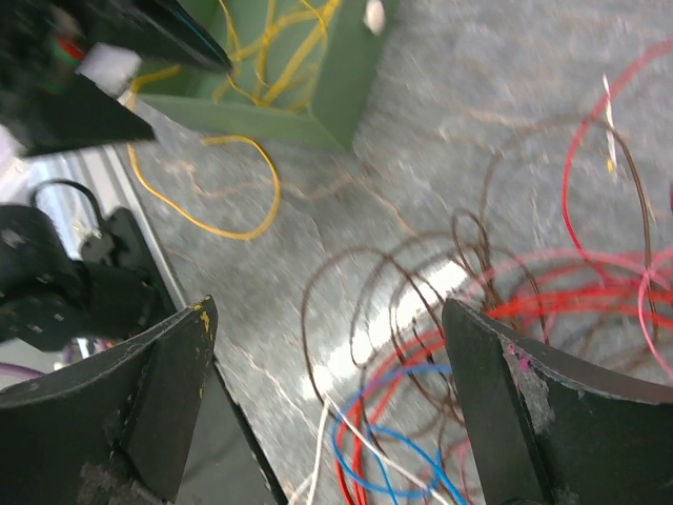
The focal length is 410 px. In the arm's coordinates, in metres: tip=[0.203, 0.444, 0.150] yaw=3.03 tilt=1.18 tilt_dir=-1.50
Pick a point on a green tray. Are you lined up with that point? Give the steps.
Green tray: pixel (344, 62)
Spot straight below the gripper: (413, 336)
Error right in the picture ~ -0.025 m
Error up in the picture ~ 0.179 m
Picture right, in the arm's axes = (cos(yaw), sin(yaw)) = (cos(3.03), sin(3.03)) = (-0.994, 0.111)
Picture up, in the arm's axes = (-sin(yaw), cos(yaw)) = (-0.111, -0.994)
Move = error right * picture right + error up * picture up = -0.025 * (-0.994, 0.111) + 0.179 * (-0.111, -0.994) = (0.005, -0.181) m
Target = tip + move = (0.203, 0.444) + (0.005, -0.181) = (0.208, 0.263) m
Distance to move = sqrt(0.005**2 + (-0.181)**2) = 0.181 m
Lined up (within 0.02 m)? 0.181 >= 0.02, so no
